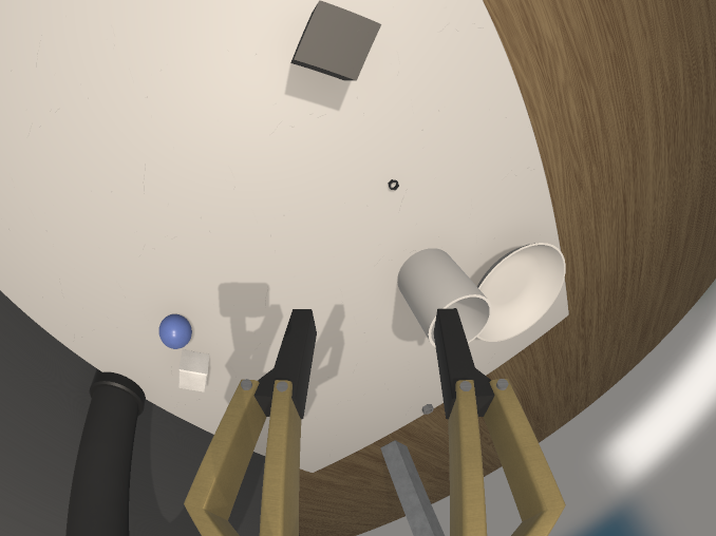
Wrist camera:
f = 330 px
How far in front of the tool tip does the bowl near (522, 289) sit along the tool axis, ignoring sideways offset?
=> 25.1 cm
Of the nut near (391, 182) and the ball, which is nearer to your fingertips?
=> the nut
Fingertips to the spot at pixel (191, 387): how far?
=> 32.2 cm
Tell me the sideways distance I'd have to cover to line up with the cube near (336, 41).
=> 2.8 cm left
